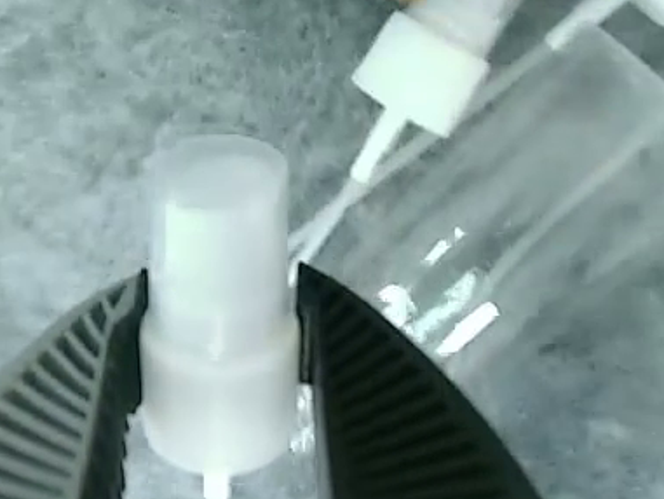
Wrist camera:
Judging by eye, the point at column 227, row 313 is 11.0 cm from the camera.
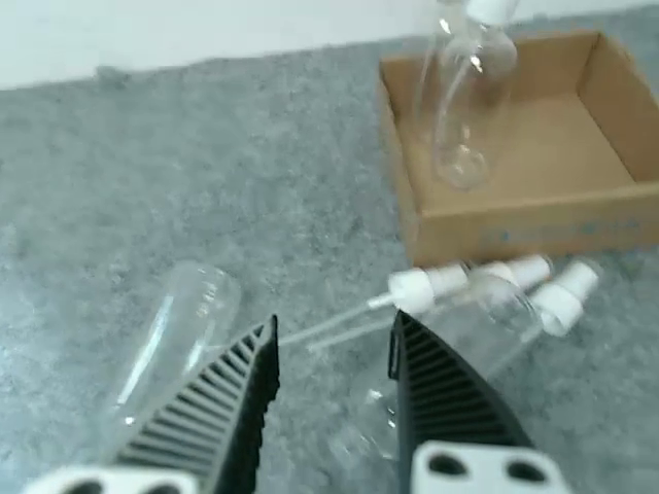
Judging by eye, the point at column 23, row 104 is 43.8 cm from the camera.
